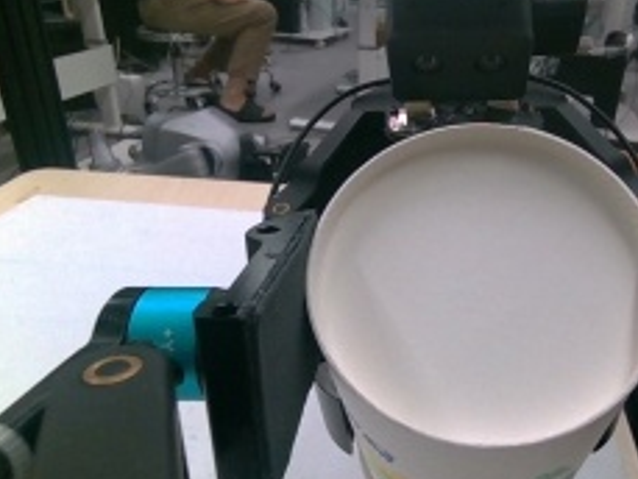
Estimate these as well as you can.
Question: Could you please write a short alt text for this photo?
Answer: A robot gripper at a white cup over a table, with a person seated in the background.

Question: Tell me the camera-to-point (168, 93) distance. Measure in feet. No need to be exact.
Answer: 10

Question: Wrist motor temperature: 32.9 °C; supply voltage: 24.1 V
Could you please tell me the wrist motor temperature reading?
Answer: 32.9 °C

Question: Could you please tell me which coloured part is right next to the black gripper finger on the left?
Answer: A teal cylindrical part

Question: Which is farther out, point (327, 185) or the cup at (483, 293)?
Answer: point (327, 185)

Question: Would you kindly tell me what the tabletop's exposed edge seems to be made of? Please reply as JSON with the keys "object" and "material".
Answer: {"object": "tabletop edge", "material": "wood"}

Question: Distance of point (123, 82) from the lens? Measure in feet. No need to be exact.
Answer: 10

